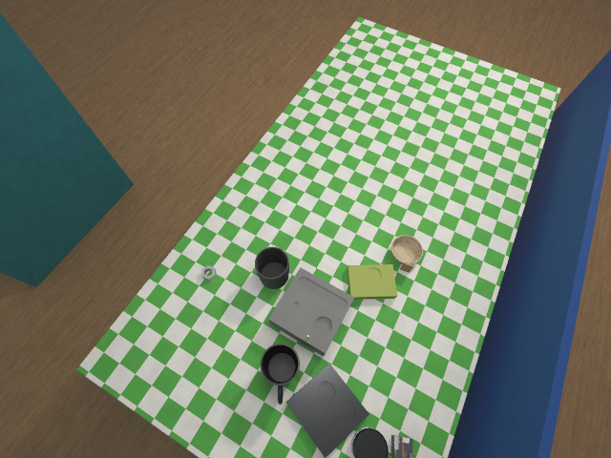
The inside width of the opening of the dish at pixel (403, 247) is 9.0 cm.
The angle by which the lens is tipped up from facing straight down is 26 degrees.
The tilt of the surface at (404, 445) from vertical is 90 degrees.
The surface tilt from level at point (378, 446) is 0 degrees.
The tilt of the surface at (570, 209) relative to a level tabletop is 90 degrees.
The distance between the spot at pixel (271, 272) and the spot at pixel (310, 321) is 20.7 cm.
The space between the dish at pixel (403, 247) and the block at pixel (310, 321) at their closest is 19.3 cm.
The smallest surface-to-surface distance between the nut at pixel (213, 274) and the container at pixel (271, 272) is 13.0 cm.
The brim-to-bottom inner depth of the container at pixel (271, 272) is 10.5 cm.
